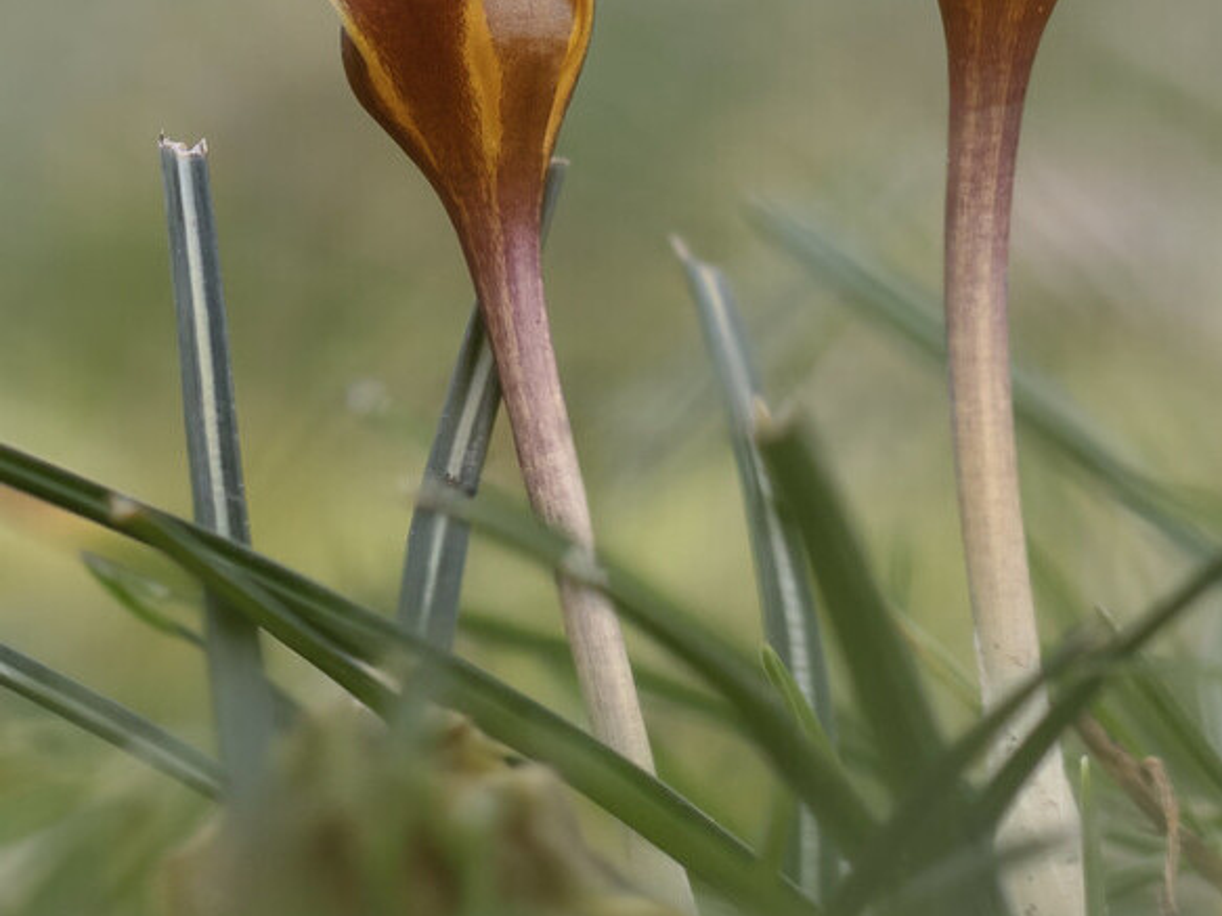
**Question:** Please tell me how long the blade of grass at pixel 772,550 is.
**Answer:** 0.027m

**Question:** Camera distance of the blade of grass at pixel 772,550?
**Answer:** 0.140m

